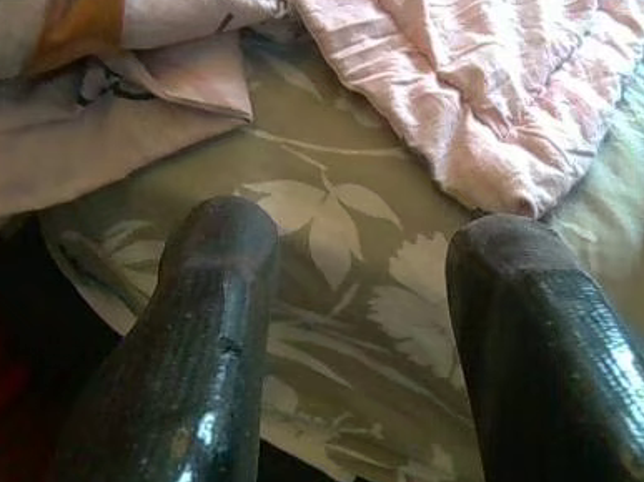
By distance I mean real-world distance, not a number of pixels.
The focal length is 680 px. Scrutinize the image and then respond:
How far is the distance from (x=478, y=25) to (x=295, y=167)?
14.8cm

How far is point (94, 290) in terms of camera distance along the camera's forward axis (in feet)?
1.563

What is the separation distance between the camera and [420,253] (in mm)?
370

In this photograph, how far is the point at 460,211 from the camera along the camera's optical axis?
36.7 cm

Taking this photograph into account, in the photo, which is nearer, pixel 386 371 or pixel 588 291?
pixel 588 291

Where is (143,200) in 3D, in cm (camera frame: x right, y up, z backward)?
(-10.5, 2.4, -39.9)

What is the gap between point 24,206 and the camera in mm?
370

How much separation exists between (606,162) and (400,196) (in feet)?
0.420

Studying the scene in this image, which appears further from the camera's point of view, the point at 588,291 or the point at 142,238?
the point at 142,238

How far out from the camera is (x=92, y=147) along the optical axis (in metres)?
0.376

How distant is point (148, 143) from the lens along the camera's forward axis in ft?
1.234

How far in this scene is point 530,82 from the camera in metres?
0.403

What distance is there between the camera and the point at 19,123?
35.9cm

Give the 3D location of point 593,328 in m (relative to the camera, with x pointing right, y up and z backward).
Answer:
(0.026, -0.008, -0.065)

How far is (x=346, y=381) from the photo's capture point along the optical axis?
0.448 meters

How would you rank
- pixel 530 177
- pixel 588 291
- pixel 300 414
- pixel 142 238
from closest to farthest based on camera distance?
pixel 588 291
pixel 530 177
pixel 142 238
pixel 300 414

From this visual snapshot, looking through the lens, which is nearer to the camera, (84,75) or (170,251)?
(170,251)

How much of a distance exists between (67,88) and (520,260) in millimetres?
343

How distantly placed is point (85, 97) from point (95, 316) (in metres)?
0.199

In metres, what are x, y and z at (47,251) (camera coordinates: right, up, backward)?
(-0.201, -0.008, -0.494)

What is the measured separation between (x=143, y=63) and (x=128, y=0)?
3.8cm

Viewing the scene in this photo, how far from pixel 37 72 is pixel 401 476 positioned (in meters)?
0.353

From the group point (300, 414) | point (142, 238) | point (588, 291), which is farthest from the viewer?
point (300, 414)
